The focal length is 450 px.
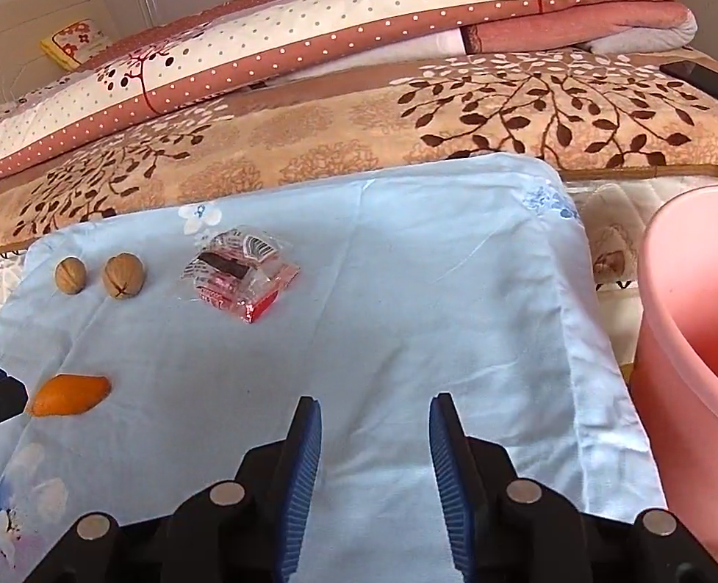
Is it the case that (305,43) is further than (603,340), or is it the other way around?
(305,43)

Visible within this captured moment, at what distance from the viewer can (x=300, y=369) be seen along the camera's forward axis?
0.805 feet

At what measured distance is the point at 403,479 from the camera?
18.3 cm

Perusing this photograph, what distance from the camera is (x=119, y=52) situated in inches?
50.72

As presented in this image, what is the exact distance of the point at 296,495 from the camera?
8.6cm

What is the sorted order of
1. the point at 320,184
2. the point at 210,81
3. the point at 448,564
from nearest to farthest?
the point at 448,564, the point at 320,184, the point at 210,81

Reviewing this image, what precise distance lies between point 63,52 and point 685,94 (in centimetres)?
211.6

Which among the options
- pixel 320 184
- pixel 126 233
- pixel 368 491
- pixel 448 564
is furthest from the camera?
pixel 126 233

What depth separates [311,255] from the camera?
322 mm

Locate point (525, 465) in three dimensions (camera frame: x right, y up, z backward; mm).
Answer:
(69, -73, -171)

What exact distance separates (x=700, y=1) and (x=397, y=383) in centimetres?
217.9

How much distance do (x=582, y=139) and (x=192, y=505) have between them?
1.434ft

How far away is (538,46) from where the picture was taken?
0.55m

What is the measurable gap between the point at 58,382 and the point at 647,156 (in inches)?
20.85

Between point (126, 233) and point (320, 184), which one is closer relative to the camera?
point (320, 184)

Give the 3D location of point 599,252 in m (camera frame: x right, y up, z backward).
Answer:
(0.269, 0.044, -0.458)

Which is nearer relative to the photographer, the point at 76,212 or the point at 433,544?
the point at 433,544

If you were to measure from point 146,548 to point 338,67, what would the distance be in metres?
0.66

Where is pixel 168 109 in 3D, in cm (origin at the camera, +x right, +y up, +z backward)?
(-31.5, 29.8, -65.8)

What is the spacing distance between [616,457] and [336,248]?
22.8 cm

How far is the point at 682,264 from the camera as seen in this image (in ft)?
0.81

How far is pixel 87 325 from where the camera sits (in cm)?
31.8

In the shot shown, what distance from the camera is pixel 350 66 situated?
604 millimetres
